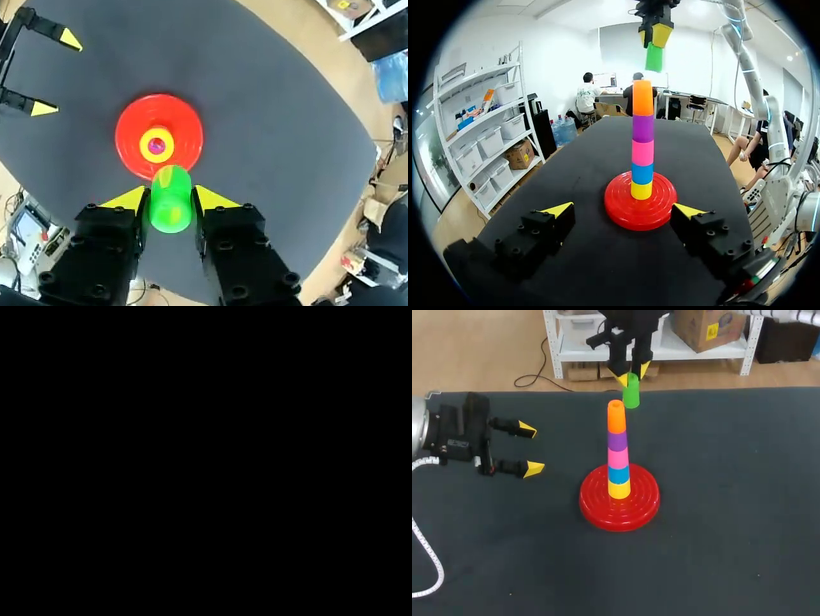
Operator: Is it pixel (x=322, y=55) or the green cylinder @ (x=169, y=198) that's farther from the camera?
Robot: pixel (x=322, y=55)
Operator: pixel (x=91, y=225) or pixel (x=58, y=196) nearer to camera
Robot: pixel (x=91, y=225)
Operator: Say the depth of pixel (x=64, y=125). [cm] Round it. Digits only.
Robot: 37
Operator: distance from the green cylinder @ (x=169, y=198) to pixel (x=64, y=125)? [cm] Round it. Digits only.
Robot: 39
